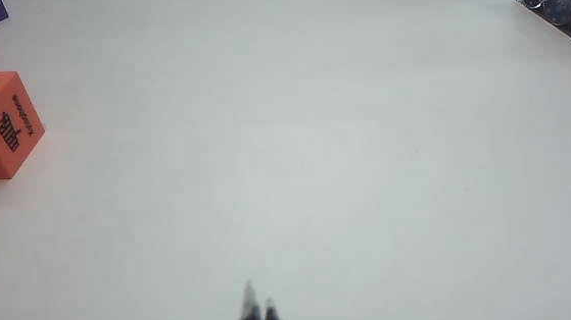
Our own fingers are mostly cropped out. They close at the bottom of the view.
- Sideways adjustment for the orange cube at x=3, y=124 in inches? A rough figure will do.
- 7 inches left.
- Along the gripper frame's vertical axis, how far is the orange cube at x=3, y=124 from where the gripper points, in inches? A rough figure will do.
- 3 inches down.
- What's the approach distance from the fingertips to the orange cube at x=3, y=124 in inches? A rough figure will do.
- About 7 inches.
